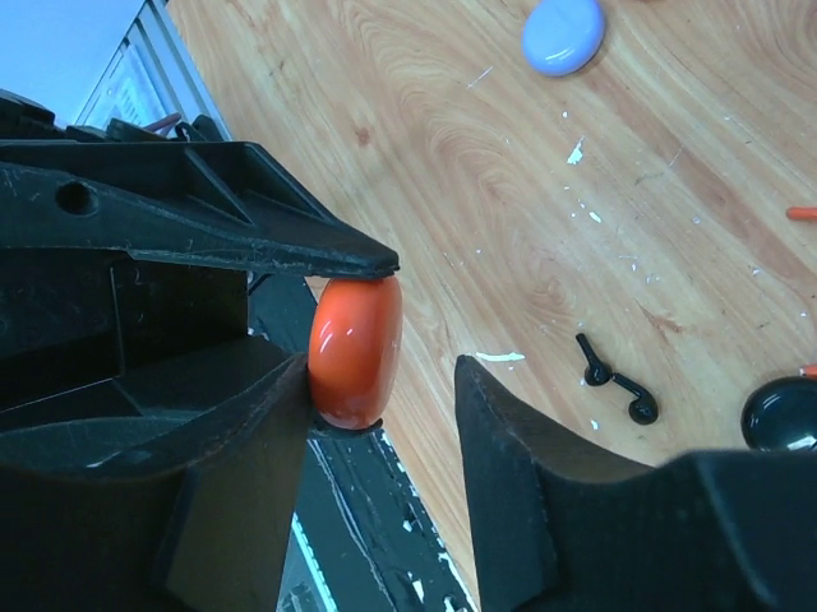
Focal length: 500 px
Operator: Can u tell how long the round orange charging case is
Use millimetres.
Robot: 41
Operator: Looking at the picture, what's the actual width of the round orange charging case (millimetres)?
Robot: 25
